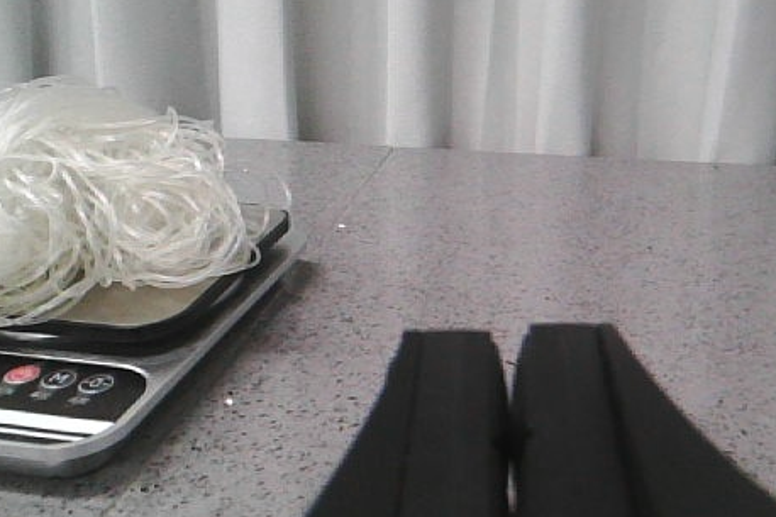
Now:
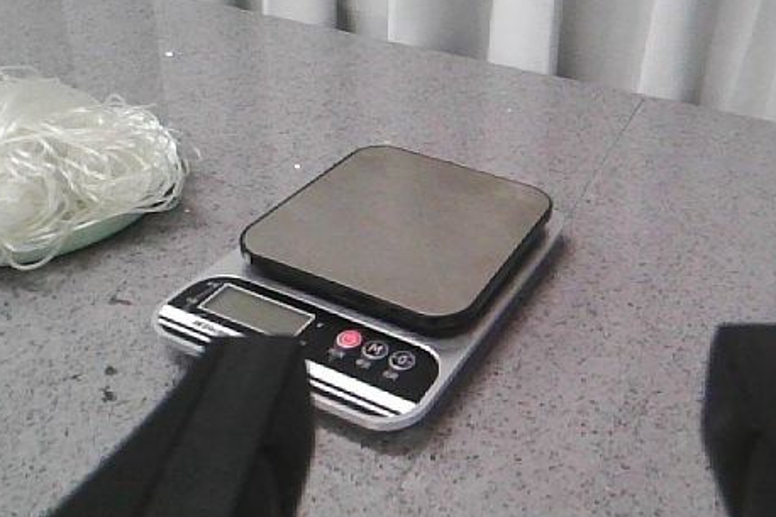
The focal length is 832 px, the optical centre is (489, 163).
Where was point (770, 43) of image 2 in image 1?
[504, 79]
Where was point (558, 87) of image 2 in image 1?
[300, 149]
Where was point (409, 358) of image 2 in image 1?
[106, 380]
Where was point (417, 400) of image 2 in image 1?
[116, 419]
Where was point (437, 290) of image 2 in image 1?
[144, 302]
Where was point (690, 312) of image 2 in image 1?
[456, 304]
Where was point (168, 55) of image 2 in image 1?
out of view
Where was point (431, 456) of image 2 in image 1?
[142, 489]
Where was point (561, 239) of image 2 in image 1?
[309, 265]
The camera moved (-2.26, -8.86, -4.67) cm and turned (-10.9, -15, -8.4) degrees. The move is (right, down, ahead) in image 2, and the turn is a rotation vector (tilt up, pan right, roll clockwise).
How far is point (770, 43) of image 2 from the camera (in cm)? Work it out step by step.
Match in image 1: (504, 79)
Lens distortion: small
Corrected for the turn = (504, 79) rotated by (10.9, 15, 8.4) degrees = (759, -73)
Disparity in y = -73 - 43 = -116 px
Pixels from centre = -73 - 163 = -236 px
Depth = (focal length * move down - pixels from centre * move ahead) / disparity = (832 * (-8.86) - (-236) * (-4.67)) / (-116) = (-7371.52 - 1102.12) / (-116) = -8473.64 / (-116) = 73.0 cm
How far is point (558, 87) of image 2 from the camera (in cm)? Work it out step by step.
Match in image 1: (300, 149)
Lens distortion: small
Corrected for the turn = (300, 149) rotated by (10.9, 15, 8.4) degrees = (535, -22)
Disparity in y = -22 - 87 = -109 px
Pixels from centre = -22 - 163 = -185 px
Depth = (focal length * move down - pixels from centre * move ahead) / disparity = (832 * (-8.86) - (-185) * (-4.67)) / (-109) = (-7371.52 - 863.95) / (-109) = -8235.47 / (-109) = 75.6 cm
